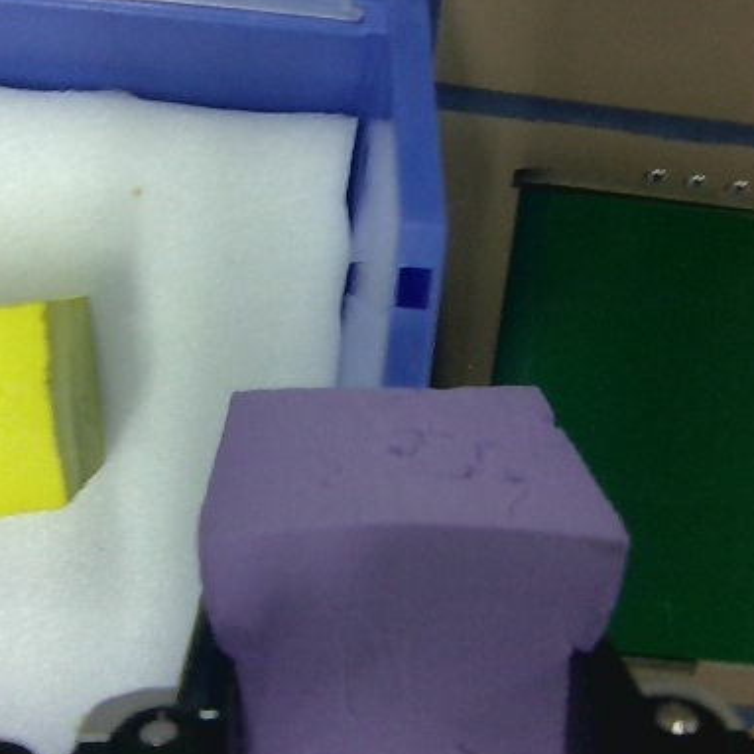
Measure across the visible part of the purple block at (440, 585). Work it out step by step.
Real span ≈ 5.8 cm
Edges: (205, 585), (619, 585)
Apparent span = 619 - 205 = 414 px
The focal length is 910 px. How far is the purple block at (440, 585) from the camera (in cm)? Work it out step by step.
Depth = focal length * real span / apparent span = 910 * 5.8 / 414 = 12.7 cm
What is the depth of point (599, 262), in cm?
29.4
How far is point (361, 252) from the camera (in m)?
0.306
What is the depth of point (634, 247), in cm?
29.4
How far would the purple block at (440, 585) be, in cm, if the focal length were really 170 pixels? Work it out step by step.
Depth = focal length * real span / apparent span = 170 * 5.8 / 414 = 2.4 cm
